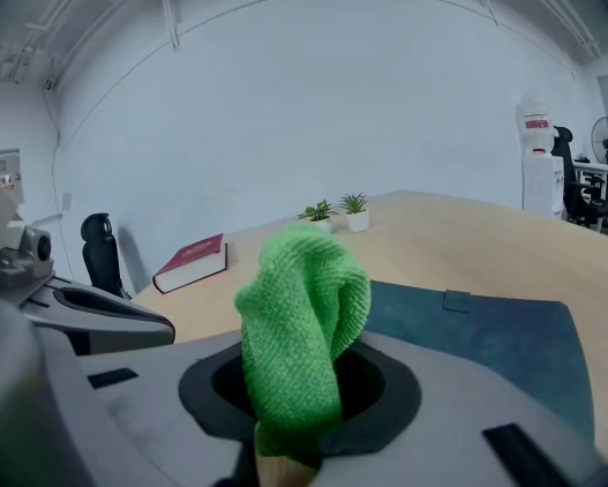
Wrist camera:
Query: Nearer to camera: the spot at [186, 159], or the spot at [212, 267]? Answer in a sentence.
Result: It looks like the spot at [212, 267] is nearer.
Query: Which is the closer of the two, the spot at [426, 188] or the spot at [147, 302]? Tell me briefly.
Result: Closer: the spot at [147, 302]
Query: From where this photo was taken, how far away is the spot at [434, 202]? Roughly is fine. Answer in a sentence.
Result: I'd say 466 millimetres.
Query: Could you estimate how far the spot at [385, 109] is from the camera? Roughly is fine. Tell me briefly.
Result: About 730 millimetres.
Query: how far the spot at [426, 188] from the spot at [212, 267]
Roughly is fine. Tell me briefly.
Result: Somewhere around 1088 millimetres.
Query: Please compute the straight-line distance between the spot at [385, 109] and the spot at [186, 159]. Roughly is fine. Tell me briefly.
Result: Somewhere around 1148 millimetres.
